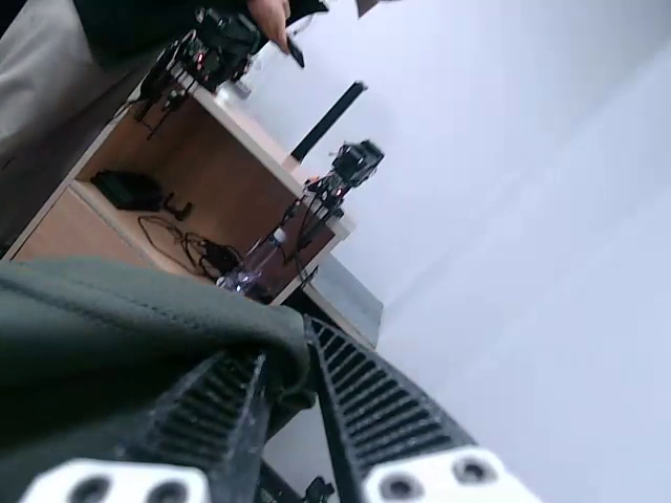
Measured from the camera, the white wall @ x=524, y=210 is 163.7 centimeters away.
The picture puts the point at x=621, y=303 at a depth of 131.0 centimeters.
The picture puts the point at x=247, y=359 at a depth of 11.3 centimeters.
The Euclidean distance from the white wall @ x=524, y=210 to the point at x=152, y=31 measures 128.1 centimeters.
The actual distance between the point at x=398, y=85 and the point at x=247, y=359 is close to 175.7 centimeters.
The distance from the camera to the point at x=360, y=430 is 9.1 centimeters.
